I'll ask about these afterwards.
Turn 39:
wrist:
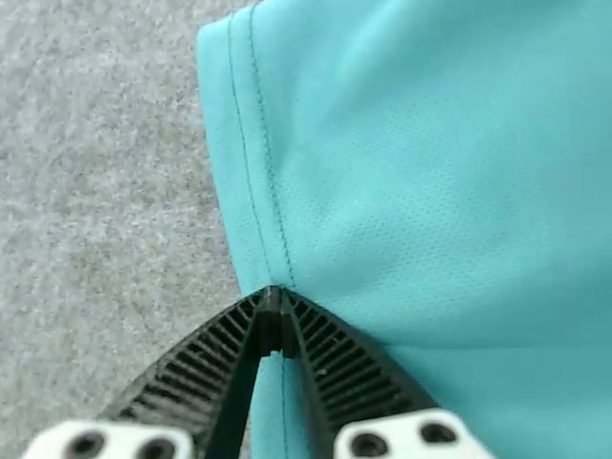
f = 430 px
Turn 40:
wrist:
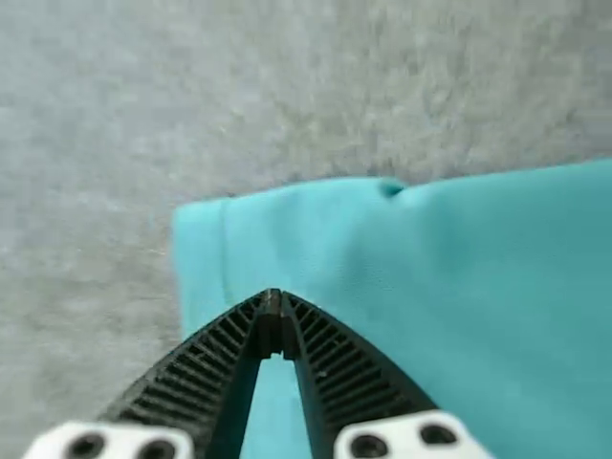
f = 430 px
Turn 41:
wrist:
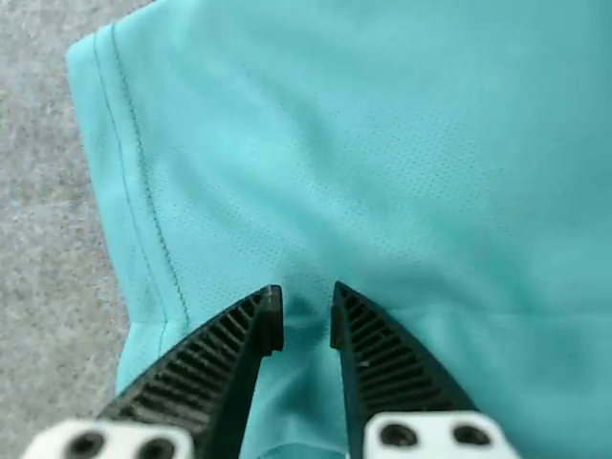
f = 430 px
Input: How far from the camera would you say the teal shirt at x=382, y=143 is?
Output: approximately 12.4cm
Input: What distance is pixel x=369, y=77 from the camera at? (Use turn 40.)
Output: approximately 16.3cm
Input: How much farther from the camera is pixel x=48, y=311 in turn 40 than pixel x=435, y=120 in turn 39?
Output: 7.2cm
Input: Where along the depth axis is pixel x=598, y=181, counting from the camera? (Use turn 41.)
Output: approximately 11.0cm
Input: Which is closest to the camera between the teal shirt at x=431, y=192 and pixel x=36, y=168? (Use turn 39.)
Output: the teal shirt at x=431, y=192
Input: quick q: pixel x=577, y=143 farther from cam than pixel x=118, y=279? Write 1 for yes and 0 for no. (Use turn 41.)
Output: 0
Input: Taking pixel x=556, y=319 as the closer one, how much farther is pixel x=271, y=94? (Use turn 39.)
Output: approximately 2.9cm
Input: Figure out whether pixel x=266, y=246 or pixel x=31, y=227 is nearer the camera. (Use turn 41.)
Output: pixel x=266, y=246
